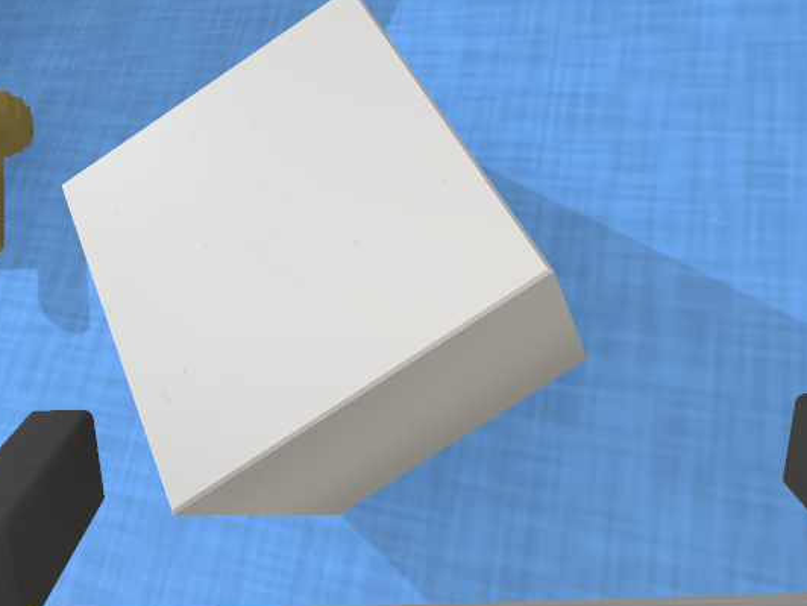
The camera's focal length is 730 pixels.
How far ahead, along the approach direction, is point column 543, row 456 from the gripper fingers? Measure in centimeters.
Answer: 2.0 centimeters
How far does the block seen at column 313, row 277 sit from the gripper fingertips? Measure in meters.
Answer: 0.036 meters
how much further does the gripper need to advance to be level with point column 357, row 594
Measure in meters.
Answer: 0.015 meters
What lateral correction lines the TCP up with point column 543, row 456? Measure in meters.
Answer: 0.020 meters to the right
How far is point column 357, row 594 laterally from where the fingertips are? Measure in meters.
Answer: 0.015 meters to the left
